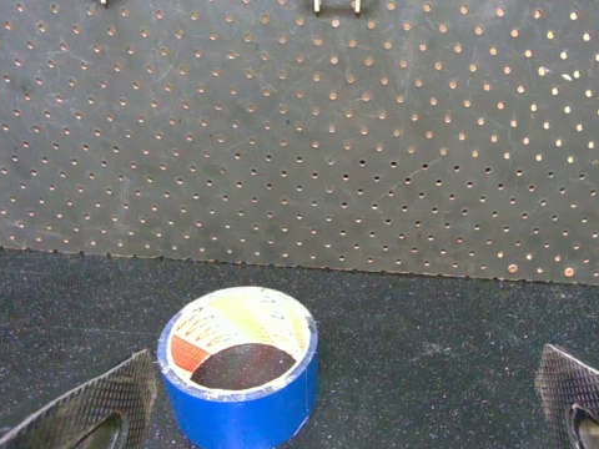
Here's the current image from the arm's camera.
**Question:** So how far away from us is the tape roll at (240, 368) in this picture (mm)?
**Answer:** 279 mm

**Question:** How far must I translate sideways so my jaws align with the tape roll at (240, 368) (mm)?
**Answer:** Left by 76 mm

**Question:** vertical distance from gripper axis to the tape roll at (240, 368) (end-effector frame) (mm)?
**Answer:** Down by 143 mm

